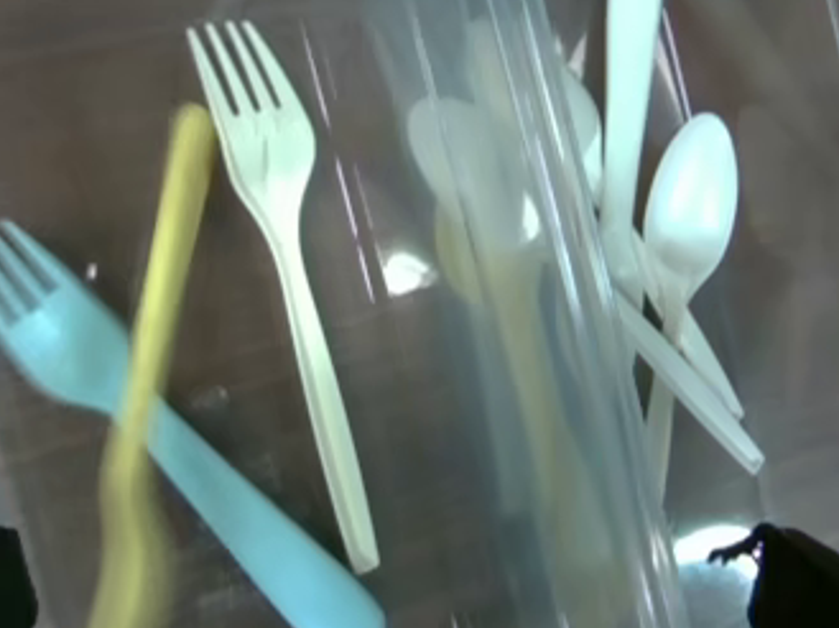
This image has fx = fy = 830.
Query: Figure out whether the white fork located at x=266, y=131 lies left or right of the hand. Reply in plain English.
Result: Horizontally, the white fork located at x=266, y=131 is offset from the gripper to the left.
Query: To grab the pale blue fork located at x=54, y=328, do I steer left or right? Reply in plain English.
Result: Relative to my fingers, the pale blue fork located at x=54, y=328 is on my left.
Query: Measured only along the gripper's pointing direction, how far away from the fingertips is the pale blue fork located at x=54, y=328? Reply in plain English.
Result: The forward distance from the fingertips along the gripper's pointing direction to the pale blue fork located at x=54, y=328 is 0.113 meters.
Query: In the direction the gripper is pointing, how far off is the white fork located at x=266, y=131? Reply in plain English.
Result: The forward distance from the fingertips along the gripper's pointing direction to the white fork located at x=266, y=131 is 0.174 meters.
